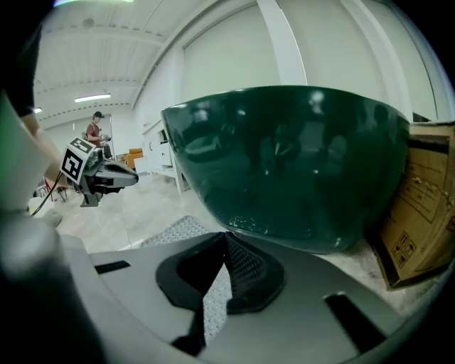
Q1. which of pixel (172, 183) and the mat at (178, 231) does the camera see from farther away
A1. pixel (172, 183)

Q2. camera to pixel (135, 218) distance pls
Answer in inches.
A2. 24.3 in

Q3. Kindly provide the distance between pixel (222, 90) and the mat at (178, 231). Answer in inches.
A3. 58.3 in

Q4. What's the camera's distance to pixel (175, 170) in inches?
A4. 38.1 in

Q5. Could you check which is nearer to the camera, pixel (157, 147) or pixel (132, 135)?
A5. pixel (157, 147)

